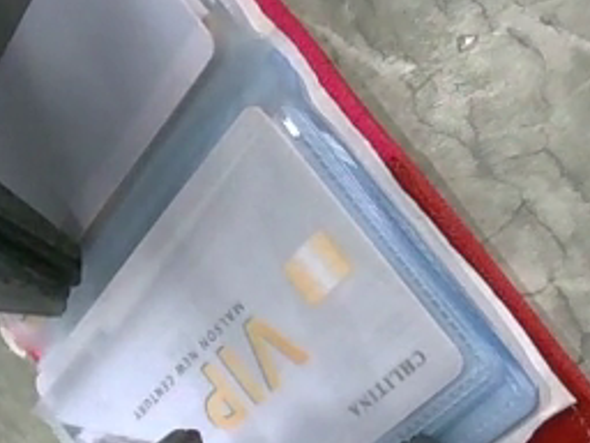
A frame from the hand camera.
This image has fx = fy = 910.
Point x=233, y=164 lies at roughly 15.5 cm from the camera.
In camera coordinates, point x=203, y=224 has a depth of 16.0 cm.
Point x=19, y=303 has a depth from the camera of 17.3 cm.
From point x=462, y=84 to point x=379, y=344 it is 4.2 cm.
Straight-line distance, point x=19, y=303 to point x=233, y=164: 5.2 cm.
